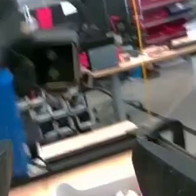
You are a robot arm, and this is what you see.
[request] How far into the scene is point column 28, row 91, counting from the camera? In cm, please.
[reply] 23.7 cm
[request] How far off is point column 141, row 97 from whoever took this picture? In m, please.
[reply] 3.920 m
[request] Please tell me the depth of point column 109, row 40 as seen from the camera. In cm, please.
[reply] 227.0 cm
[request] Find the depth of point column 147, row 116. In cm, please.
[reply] 317.3 cm
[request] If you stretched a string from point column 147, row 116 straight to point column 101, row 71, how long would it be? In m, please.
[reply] 1.150 m
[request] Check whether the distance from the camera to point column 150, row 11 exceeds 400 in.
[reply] no
